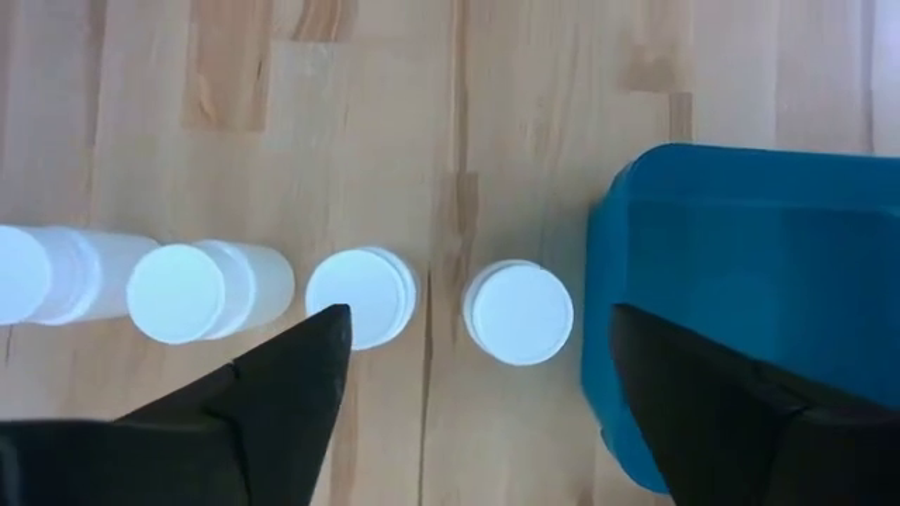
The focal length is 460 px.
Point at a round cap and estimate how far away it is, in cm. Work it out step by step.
Pixel: (176, 283)
Endpoints: (175, 245), (175, 343)
Size in the image = 343 - 245 = 98 px
True size ≈ 3.5 cm
Distance = focal length · true size / size in the image = 460 · 3.5 / 98 = 16.4 cm
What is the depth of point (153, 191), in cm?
23.5
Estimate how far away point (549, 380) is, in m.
0.234
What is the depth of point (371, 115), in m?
0.238
